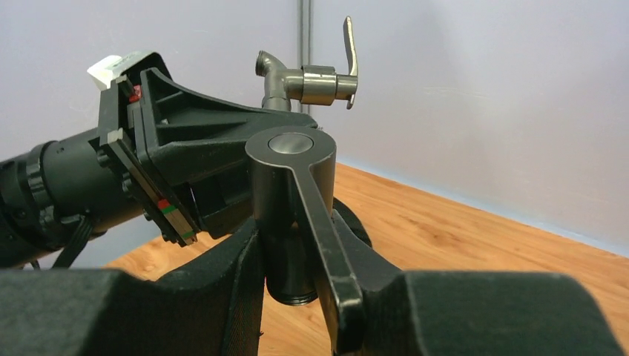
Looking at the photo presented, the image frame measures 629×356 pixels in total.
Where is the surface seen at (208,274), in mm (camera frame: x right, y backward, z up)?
(-24, -76, -23)

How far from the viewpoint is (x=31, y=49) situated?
42.0 centimetres

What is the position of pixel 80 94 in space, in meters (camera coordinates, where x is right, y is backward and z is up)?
(-0.349, -0.477, 0.123)

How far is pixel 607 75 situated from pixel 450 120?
9.90 inches

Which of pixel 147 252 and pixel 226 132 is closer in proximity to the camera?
pixel 226 132

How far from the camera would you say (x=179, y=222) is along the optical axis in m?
0.167

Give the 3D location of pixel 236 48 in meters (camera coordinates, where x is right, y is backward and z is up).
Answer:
(-0.158, -0.668, 0.268)

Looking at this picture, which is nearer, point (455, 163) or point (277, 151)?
point (277, 151)

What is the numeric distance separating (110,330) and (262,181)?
66 mm

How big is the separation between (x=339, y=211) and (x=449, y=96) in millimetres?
337

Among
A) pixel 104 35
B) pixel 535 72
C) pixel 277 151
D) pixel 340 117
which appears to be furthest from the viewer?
pixel 340 117

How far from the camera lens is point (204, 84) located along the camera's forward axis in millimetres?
638

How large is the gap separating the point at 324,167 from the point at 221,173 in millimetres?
96

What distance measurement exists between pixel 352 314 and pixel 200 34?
2.129 ft

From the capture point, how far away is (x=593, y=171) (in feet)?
1.848

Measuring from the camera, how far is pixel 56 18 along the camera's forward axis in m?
0.431

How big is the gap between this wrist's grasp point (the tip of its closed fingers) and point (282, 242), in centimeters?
4.0

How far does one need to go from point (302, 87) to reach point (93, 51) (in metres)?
0.424

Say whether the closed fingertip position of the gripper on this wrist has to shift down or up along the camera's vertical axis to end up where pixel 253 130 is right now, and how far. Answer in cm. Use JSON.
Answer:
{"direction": "up", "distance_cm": 4.3}

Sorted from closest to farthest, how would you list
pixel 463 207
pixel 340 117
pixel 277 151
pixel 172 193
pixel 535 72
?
1. pixel 277 151
2. pixel 172 193
3. pixel 535 72
4. pixel 463 207
5. pixel 340 117

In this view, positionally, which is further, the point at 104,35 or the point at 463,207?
the point at 463,207

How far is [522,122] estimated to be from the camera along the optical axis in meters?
0.602

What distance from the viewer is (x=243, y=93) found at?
0.720 m

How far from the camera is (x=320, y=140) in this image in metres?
0.108

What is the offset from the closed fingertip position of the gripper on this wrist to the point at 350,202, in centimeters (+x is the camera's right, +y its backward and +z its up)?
(9.3, -56.6, -4.0)

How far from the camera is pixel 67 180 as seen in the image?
161 millimetres

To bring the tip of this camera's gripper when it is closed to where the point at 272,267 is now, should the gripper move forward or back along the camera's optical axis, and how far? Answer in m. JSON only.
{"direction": "back", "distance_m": 0.033}
